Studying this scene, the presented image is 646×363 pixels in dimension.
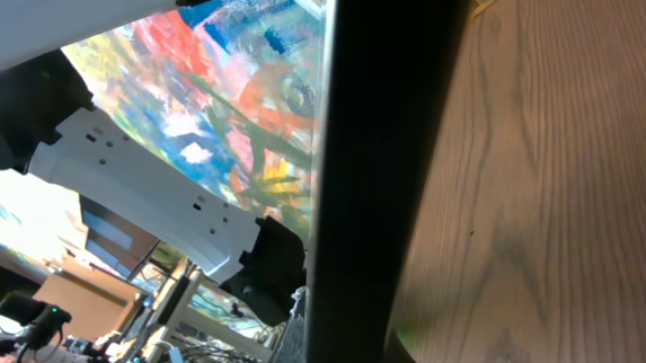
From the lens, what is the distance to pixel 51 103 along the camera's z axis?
284mm

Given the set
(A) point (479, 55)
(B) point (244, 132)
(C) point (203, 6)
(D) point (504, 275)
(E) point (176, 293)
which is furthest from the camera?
(E) point (176, 293)

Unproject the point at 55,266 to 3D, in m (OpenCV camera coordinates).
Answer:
(-2.451, 0.781, 3.354)

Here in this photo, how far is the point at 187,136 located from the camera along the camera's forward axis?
4.193 feet

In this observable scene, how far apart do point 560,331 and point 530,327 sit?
0.074ft

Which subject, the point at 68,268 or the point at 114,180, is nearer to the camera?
the point at 114,180

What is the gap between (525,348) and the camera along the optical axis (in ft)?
0.85

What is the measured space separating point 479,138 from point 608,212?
0.679 ft

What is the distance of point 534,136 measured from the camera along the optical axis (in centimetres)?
37.5

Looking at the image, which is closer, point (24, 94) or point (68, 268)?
point (24, 94)

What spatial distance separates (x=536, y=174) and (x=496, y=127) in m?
0.11

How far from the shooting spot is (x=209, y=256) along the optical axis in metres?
0.34

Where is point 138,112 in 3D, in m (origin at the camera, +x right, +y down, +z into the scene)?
(-0.641, -0.241, 1.267)

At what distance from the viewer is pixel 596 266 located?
25.1 centimetres

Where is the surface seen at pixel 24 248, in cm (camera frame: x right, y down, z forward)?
(-266.1, 59.8, 325.5)

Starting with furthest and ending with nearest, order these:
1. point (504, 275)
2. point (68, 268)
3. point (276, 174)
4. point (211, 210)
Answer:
1. point (68, 268)
2. point (276, 174)
3. point (211, 210)
4. point (504, 275)

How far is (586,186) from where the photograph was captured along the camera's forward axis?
29.2 centimetres

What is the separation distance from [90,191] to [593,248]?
1.268ft

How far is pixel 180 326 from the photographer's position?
1403 mm

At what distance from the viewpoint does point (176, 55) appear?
102.4cm

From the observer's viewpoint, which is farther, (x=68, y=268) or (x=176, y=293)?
(x=68, y=268)

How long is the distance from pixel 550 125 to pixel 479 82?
0.19 metres

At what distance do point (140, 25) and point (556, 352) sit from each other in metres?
1.12
